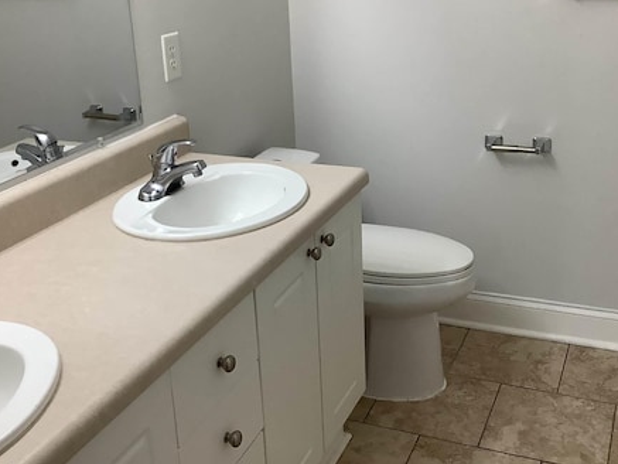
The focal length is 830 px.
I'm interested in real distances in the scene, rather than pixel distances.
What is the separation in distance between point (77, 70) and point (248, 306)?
2.37 ft

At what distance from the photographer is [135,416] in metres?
1.25

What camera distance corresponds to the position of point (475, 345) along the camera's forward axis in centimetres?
277

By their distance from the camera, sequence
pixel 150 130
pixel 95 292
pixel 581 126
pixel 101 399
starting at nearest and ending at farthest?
1. pixel 101 399
2. pixel 95 292
3. pixel 150 130
4. pixel 581 126

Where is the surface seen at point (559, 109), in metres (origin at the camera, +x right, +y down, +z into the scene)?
(0.76, -0.37, 2.50)

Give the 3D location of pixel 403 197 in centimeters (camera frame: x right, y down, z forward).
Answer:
(32, -12, 283)

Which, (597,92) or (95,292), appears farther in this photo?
(597,92)

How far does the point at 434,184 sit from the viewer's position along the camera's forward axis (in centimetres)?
277

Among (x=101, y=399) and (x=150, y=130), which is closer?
(x=101, y=399)

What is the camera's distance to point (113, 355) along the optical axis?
4.06 ft

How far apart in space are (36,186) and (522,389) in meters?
1.56

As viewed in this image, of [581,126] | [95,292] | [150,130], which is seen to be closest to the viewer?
[95,292]

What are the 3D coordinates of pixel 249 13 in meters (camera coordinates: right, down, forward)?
(-0.18, -0.66, 2.50)

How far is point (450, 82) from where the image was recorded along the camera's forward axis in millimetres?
2614

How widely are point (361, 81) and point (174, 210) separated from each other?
1.09 meters

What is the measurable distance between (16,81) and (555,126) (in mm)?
1582

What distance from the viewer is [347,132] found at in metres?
2.83

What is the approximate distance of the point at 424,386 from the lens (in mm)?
2509

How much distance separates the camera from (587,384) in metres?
2.53

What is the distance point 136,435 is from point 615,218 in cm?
180

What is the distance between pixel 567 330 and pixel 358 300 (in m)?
0.97

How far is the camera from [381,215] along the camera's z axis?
290 centimetres

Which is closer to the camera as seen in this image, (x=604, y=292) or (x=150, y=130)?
(x=150, y=130)
